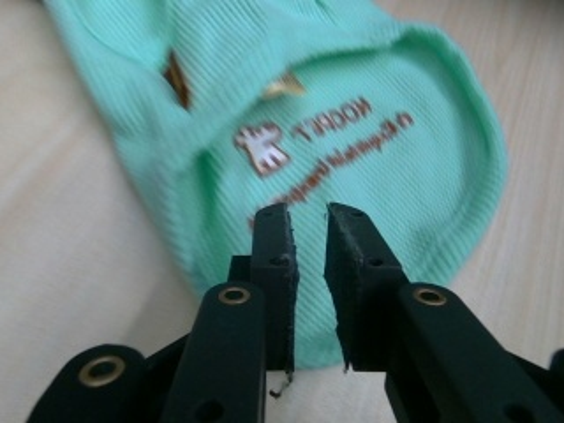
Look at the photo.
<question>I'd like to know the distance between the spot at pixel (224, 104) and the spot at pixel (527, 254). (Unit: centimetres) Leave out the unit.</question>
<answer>14.3</answer>
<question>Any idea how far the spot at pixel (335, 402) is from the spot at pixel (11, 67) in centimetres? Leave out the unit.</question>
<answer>17.5</answer>
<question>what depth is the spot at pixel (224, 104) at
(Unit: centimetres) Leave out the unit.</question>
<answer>13.6</answer>
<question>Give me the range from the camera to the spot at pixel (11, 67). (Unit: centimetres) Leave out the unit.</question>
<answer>14.9</answer>
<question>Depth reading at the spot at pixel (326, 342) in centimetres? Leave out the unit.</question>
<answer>11.6</answer>
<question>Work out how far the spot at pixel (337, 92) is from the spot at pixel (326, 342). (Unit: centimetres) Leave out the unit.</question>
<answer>11.0</answer>
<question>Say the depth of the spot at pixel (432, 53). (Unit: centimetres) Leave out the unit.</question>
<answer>19.3</answer>
